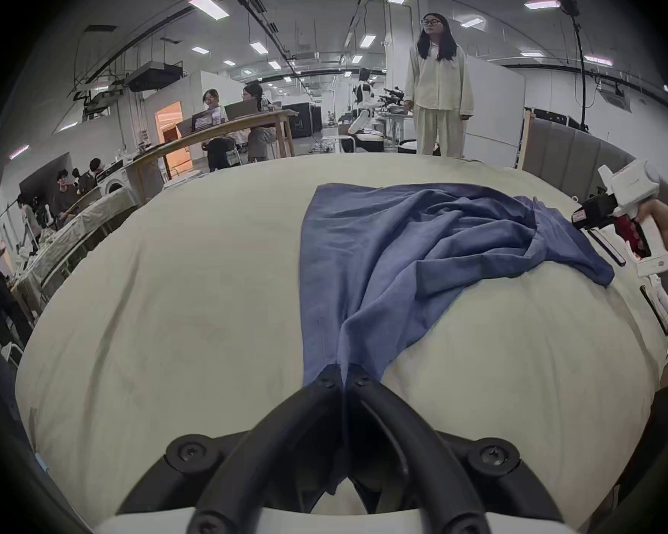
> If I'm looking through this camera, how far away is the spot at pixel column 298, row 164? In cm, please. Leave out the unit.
72.6
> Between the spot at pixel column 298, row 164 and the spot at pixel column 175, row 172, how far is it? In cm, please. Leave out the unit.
665.0
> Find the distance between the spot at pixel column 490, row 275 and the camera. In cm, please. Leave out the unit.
18.8
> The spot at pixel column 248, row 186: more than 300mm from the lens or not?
Yes
